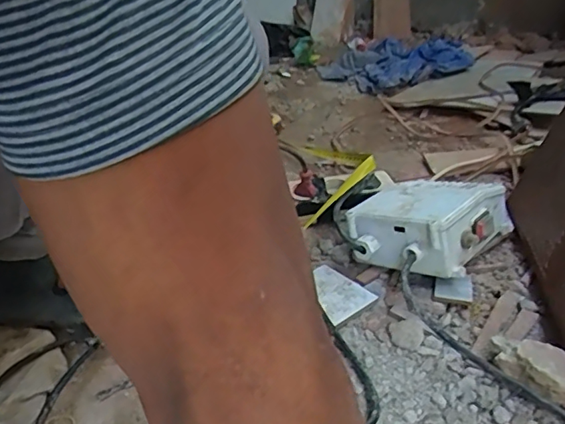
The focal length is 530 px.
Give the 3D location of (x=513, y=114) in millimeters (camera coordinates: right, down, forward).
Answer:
(452, -192, 1035)

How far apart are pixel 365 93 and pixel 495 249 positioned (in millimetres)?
677

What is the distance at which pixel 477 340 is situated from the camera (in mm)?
516

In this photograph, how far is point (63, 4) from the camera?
128 mm

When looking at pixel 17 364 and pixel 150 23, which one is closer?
pixel 150 23

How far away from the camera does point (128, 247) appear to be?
0.464 feet

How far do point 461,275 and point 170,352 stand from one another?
1.606ft

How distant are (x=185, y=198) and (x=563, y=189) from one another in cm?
58.3

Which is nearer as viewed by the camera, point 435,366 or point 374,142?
point 435,366

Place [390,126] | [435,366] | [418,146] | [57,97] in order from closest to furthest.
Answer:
1. [57,97]
2. [435,366]
3. [418,146]
4. [390,126]

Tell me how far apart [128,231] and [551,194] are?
631 millimetres

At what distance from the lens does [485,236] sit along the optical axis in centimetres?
59.1

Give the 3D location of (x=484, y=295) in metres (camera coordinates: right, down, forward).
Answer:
(0.224, 0.092, 0.587)

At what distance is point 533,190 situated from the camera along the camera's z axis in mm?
707

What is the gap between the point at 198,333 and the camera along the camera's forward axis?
5.55 inches

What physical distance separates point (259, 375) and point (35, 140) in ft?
0.277

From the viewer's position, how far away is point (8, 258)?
0.493 meters

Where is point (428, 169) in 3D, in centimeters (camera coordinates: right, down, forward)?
(24.3, -7.0, 87.6)

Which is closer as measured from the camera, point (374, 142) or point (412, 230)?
point (412, 230)

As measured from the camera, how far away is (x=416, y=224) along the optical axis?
562mm

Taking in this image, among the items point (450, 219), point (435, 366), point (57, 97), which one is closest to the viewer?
point (57, 97)

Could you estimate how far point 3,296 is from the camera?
53.2 cm

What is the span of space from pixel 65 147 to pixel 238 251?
5.3cm
